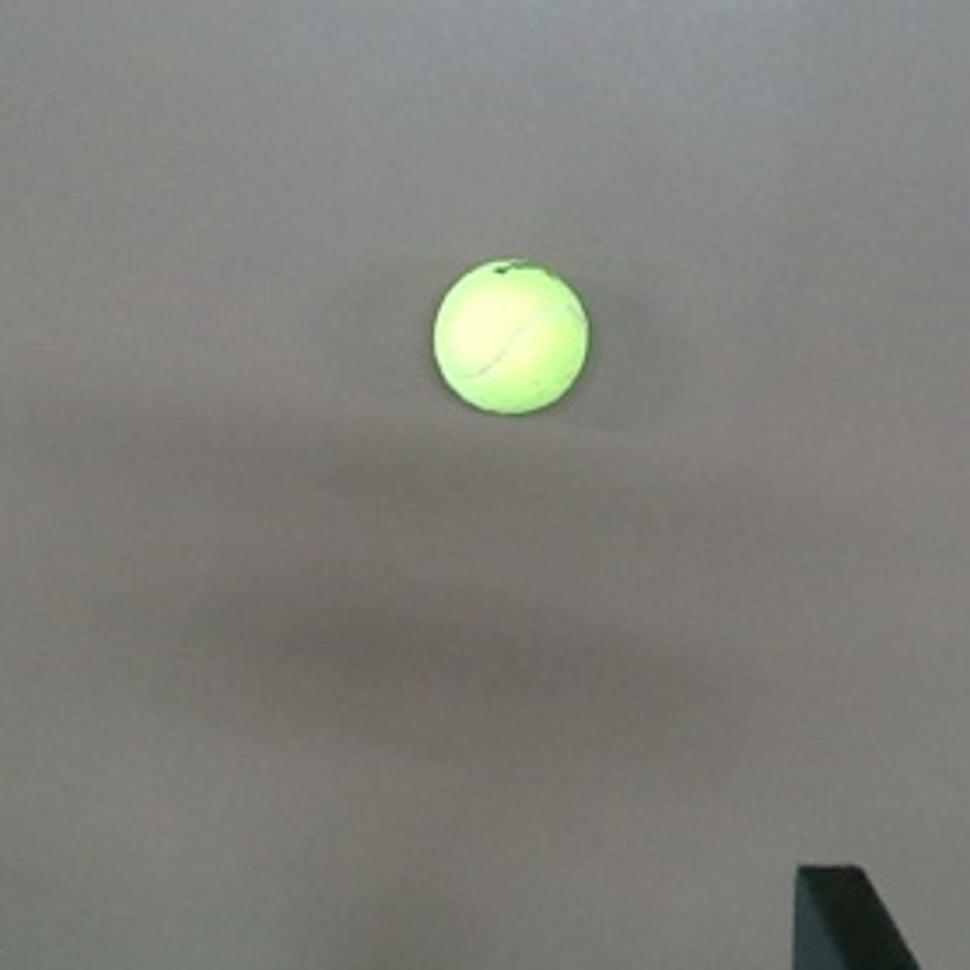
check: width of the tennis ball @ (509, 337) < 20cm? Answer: Yes
